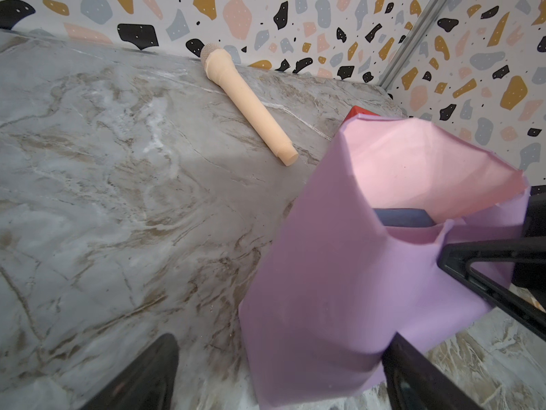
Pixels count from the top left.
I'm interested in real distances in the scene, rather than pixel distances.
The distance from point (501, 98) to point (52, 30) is 87.5 cm.
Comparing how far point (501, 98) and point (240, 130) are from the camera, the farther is point (501, 98).
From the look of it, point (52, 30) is 36.3 cm from the camera.
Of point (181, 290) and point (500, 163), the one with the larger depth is point (181, 290).
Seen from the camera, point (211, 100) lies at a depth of 37.8 cm.
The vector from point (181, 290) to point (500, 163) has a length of 25.1 cm.
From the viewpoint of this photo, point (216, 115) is 36.2 cm away.
